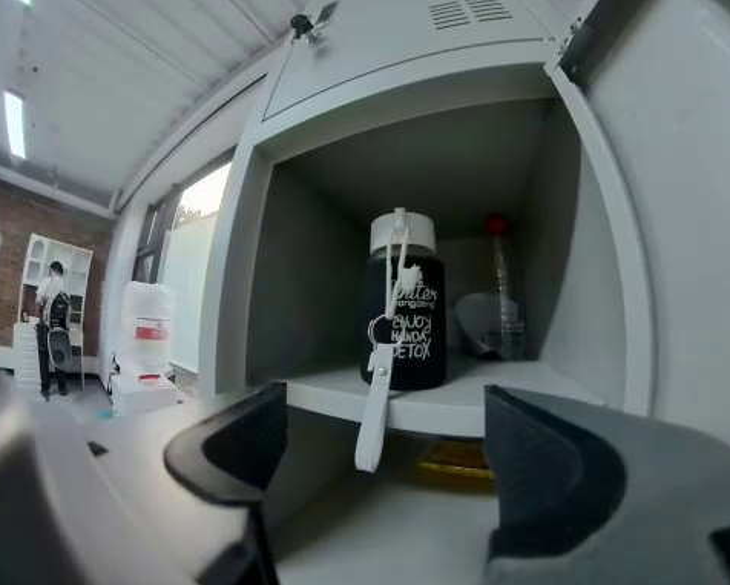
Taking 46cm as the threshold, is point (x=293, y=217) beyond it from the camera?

no

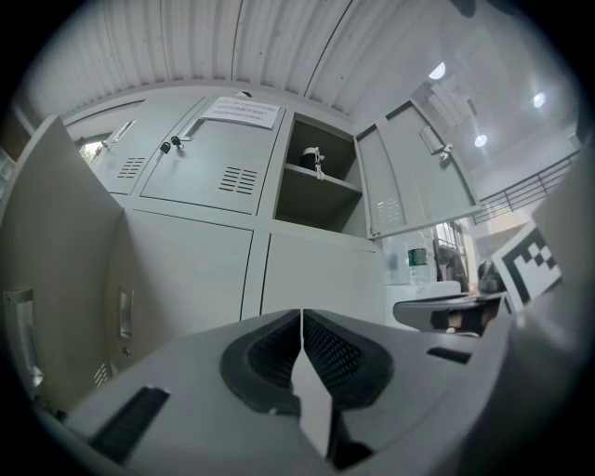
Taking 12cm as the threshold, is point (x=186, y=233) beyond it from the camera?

yes

